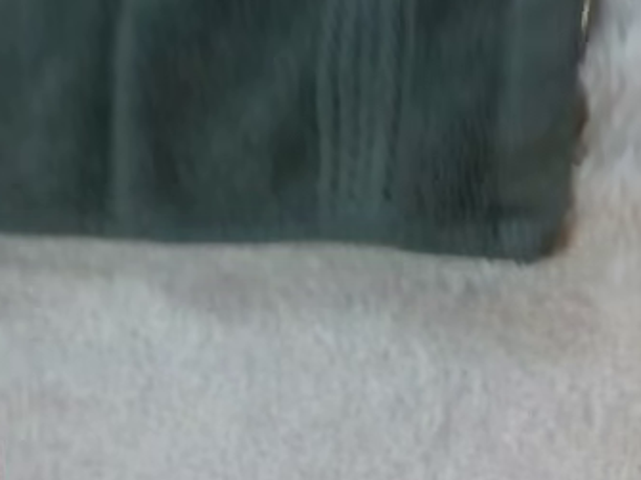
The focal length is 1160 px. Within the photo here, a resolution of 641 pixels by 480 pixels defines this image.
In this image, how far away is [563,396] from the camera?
29.7cm

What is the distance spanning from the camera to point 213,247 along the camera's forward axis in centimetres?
35.1

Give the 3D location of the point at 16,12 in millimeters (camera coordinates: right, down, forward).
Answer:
(-103, -77, 392)

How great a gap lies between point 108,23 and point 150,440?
0.13 metres

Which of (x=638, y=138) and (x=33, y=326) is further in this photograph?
(x=33, y=326)

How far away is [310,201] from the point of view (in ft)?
1.09

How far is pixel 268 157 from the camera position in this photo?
33.9cm

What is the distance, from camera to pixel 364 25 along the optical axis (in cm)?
32.3

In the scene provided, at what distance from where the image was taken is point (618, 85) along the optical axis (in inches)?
11.44

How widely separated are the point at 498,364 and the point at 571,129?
0.209ft

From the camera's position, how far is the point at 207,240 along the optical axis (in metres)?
0.35

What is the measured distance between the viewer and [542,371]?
0.30 meters

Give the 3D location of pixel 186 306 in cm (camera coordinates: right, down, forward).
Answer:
(-4.1, 2.0, 35.6)

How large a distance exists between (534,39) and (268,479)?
0.15 meters

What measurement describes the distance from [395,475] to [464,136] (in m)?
0.09

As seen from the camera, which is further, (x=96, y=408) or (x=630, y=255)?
(x=96, y=408)

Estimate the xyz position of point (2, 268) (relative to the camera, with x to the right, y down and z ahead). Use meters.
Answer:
(-0.108, 0.010, 0.395)

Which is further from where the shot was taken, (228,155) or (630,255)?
(228,155)

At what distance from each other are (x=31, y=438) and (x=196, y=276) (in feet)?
0.28

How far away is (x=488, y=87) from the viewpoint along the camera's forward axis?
12.01 inches

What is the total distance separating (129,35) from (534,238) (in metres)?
0.15
